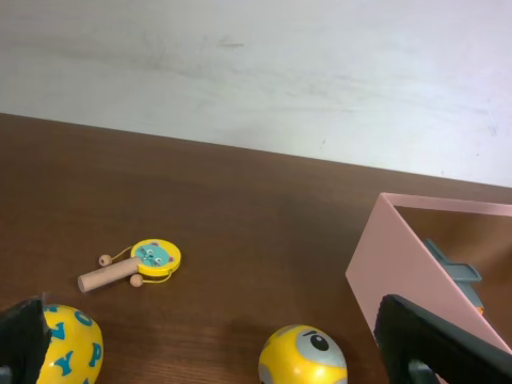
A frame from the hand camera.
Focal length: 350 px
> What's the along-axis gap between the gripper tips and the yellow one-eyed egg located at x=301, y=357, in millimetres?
78
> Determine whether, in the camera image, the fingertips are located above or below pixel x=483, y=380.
above
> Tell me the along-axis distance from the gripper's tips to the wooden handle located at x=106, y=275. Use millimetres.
172
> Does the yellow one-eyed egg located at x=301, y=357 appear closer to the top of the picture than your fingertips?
no
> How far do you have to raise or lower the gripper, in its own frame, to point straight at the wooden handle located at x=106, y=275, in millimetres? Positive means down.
129
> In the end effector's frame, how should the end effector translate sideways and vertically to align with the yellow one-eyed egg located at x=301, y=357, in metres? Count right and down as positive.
0.054, 0.115
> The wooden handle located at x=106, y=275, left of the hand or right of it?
left
